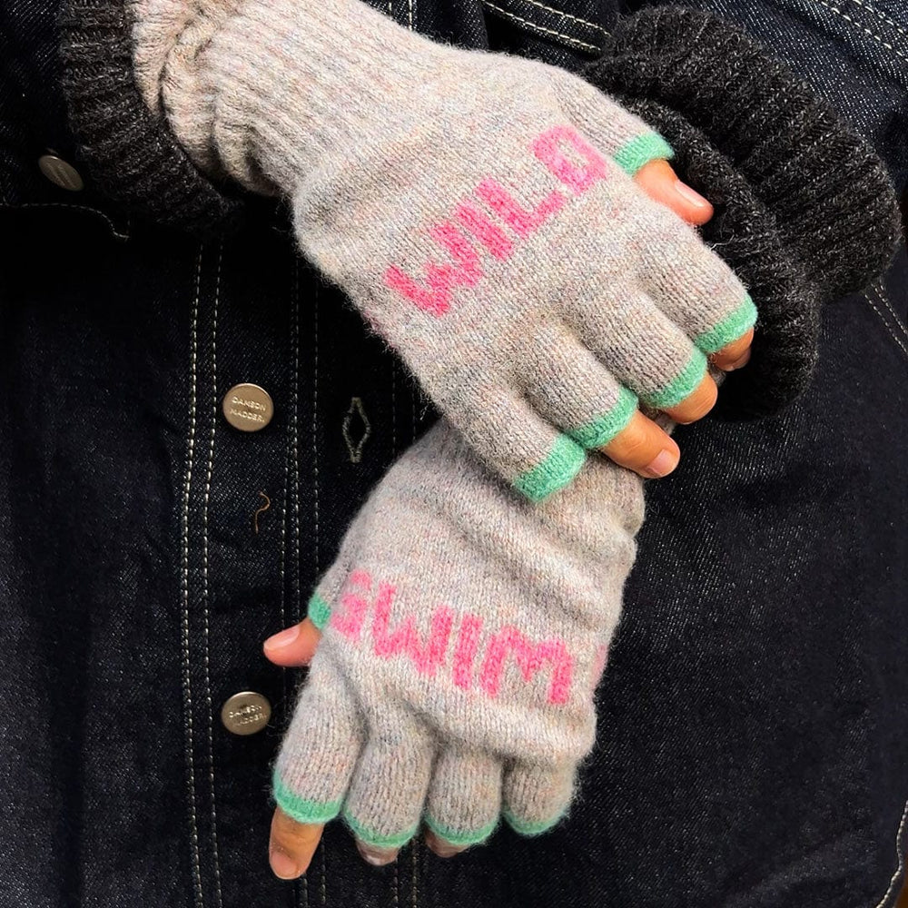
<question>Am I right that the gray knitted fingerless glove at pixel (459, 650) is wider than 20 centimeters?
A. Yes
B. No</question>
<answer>B</answer>
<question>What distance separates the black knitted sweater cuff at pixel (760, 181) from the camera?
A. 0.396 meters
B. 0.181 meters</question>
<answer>A</answer>
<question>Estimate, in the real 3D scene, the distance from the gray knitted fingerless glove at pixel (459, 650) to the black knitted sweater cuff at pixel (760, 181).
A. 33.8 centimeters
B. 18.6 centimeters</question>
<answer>B</answer>
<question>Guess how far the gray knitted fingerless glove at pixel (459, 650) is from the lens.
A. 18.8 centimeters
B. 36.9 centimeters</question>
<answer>B</answer>
